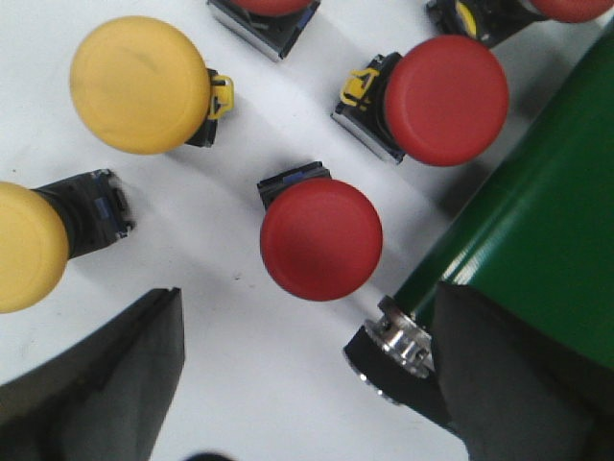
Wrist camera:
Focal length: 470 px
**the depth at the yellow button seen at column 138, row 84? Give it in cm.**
13.1 cm

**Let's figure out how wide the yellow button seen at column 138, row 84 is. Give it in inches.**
1.5 in

